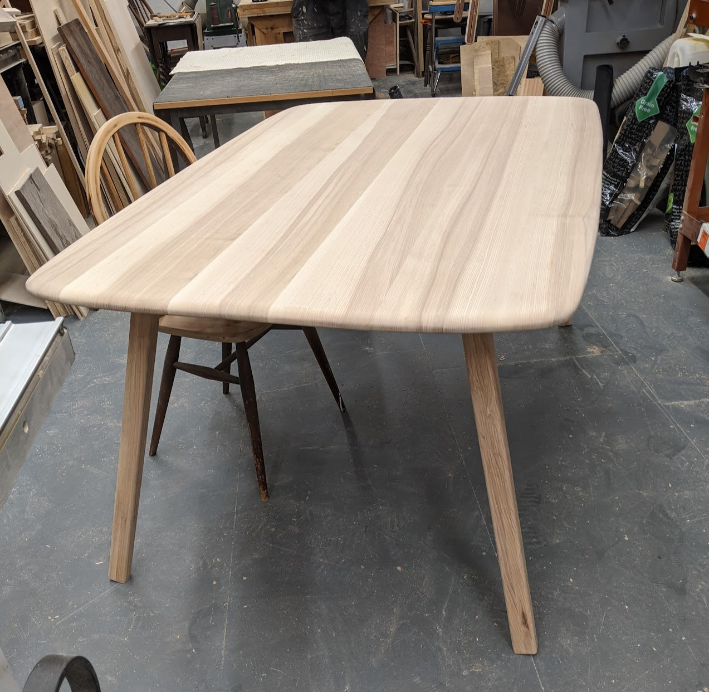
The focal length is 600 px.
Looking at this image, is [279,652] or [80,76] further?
[80,76]

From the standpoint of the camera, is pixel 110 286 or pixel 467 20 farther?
pixel 467 20

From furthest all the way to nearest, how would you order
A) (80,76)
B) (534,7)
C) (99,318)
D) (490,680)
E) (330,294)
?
(534,7) > (80,76) > (99,318) > (490,680) > (330,294)

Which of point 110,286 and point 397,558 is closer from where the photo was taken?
point 110,286

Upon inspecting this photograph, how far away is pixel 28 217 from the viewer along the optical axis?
2.23 metres

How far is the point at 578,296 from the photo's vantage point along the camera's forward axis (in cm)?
81

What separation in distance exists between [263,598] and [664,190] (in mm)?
2483

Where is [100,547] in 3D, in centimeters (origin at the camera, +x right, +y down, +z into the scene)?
(-62, 49, 145)

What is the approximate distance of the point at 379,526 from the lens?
4.75 ft

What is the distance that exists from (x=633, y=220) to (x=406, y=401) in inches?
61.5

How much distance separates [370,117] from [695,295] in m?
1.39

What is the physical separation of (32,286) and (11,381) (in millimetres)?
1213

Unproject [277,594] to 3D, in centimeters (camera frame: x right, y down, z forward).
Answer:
(-17, 55, 132)

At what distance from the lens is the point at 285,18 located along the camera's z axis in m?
4.88

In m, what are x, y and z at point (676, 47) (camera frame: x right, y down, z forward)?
(1.38, -1.28, 2.57)

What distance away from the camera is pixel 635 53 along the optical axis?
3.20 metres

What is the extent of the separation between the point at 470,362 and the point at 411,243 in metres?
0.22

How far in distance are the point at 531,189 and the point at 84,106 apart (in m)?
2.67

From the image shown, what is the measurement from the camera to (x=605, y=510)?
1.43m

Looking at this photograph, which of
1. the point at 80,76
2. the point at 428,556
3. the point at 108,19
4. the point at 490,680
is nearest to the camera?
the point at 490,680

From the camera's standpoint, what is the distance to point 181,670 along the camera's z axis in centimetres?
119

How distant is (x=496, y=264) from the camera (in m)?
0.89

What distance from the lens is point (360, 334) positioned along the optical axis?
7.24 ft
